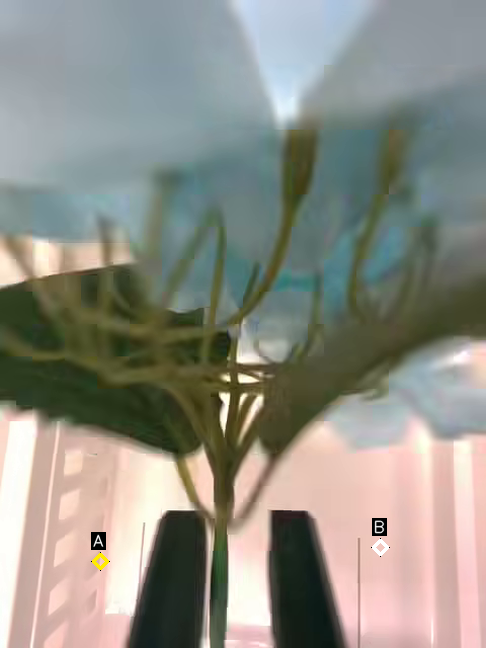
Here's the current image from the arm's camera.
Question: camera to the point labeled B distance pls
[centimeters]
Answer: 28

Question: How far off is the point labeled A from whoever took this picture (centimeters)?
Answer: 29

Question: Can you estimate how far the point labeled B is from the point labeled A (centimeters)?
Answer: 20

